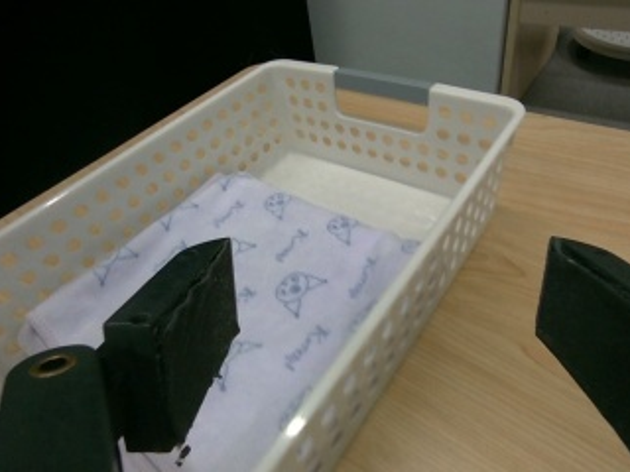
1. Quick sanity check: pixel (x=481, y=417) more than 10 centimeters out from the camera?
Yes
